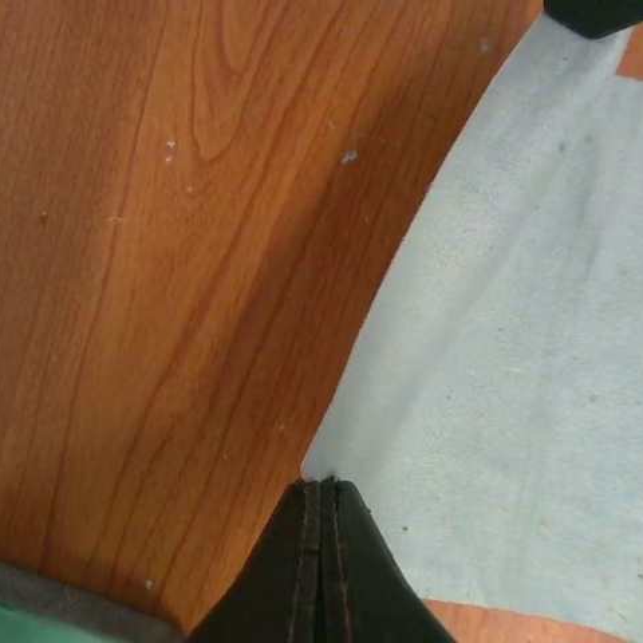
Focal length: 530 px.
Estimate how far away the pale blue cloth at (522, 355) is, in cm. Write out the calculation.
True size ~ 15.1 cm
Opposite edges: (522, 40), (522, 612)
Size in the image = 612 - 40 = 572 px
Distance = focal length * true size / size in the image = 530 * 15.1 / 572 = 14.0 cm
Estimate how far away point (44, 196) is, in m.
0.140
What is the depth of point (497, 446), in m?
0.137
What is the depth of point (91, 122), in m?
0.141
